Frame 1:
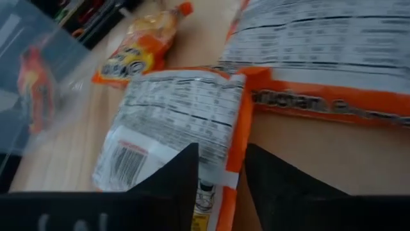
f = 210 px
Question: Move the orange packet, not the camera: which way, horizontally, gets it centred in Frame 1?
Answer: Right.

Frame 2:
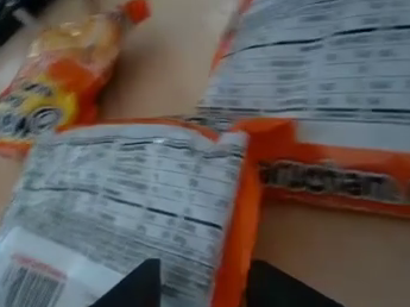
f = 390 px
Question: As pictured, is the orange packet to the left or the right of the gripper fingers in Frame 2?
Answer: Left.

